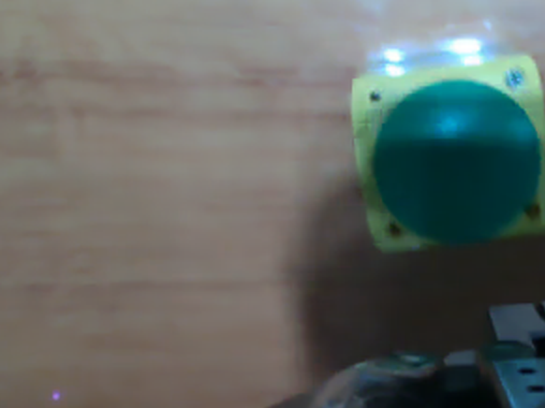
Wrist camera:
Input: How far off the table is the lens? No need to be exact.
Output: 15 inches
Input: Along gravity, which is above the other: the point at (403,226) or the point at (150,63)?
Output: the point at (403,226)
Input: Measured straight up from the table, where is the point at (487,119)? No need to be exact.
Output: 3 inches
